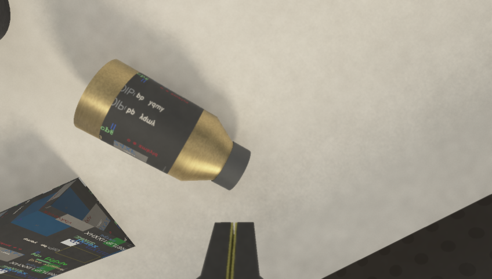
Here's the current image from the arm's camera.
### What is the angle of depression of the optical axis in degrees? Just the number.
66

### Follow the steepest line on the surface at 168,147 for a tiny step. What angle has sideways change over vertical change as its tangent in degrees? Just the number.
82

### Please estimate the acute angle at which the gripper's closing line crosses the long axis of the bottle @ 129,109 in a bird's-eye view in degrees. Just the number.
33

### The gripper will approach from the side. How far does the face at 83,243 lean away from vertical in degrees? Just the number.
65

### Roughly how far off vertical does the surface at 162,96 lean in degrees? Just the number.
19

